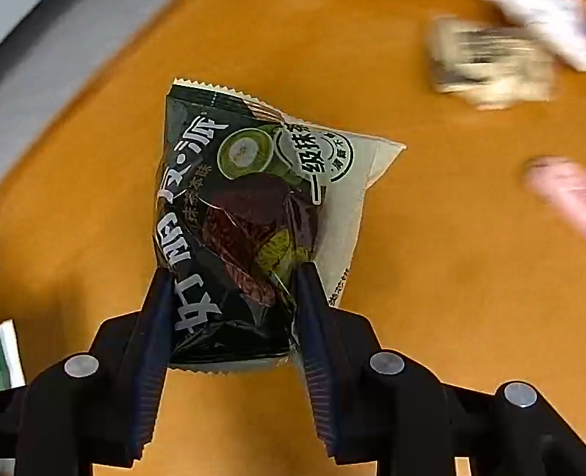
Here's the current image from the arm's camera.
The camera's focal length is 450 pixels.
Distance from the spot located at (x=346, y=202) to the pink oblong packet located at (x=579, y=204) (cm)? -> roughly 16.3 centimeters
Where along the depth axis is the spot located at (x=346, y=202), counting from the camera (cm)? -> roughly 14.0 centimeters
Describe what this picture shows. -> A black two-fingered gripper is positioned at a dark snack packet on an orange-brown surface, with a few blurry items in the background.
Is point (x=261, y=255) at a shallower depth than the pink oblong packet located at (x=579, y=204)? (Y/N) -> Y
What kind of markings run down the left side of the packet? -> Large white Chinese characters
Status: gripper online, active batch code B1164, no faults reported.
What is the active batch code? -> B1164
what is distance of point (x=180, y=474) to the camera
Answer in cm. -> roughly 19.9 centimeters
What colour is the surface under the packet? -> The surface is orange-brown.
